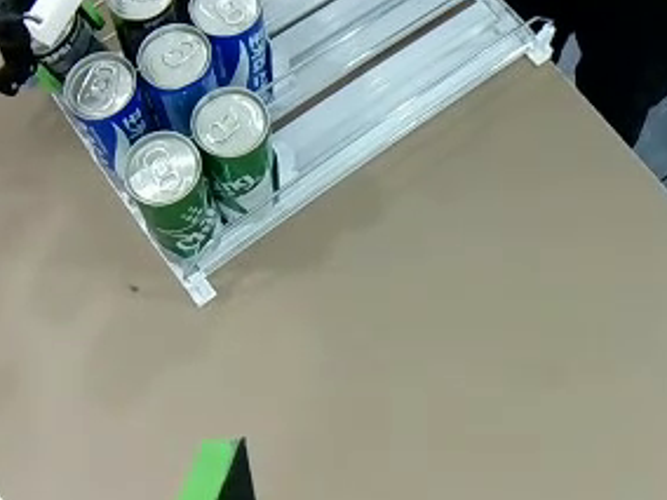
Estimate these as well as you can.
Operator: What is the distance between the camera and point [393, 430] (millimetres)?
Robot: Approx. 630 millimetres
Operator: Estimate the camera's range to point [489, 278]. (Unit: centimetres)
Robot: Approx. 66.5 centimetres
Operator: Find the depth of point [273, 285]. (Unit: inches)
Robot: Approx. 26.2 inches
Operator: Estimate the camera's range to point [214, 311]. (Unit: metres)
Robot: Approx. 0.658 metres
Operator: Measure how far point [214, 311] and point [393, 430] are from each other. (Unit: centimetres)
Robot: Approx. 16.6 centimetres
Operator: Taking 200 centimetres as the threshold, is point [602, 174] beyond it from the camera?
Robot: No
